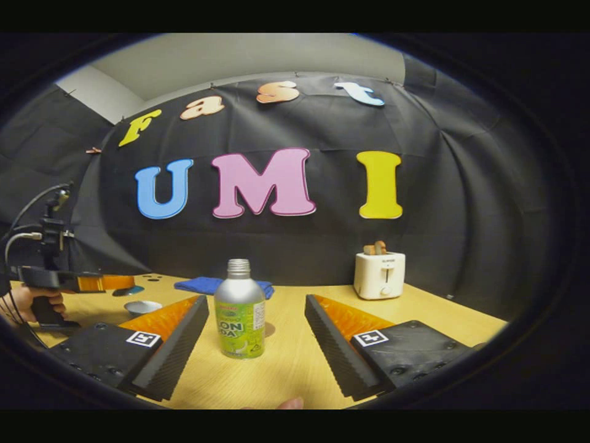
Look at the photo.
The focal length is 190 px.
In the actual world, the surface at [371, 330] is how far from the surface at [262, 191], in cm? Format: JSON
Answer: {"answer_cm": 61.6}
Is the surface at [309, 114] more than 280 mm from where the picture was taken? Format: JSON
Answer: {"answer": true}
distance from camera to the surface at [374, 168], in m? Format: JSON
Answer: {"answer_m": 0.636}
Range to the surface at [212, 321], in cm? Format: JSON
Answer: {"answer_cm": 32.9}
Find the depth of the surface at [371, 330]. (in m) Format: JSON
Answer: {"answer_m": 0.082}
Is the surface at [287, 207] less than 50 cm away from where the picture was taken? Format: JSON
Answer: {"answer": false}
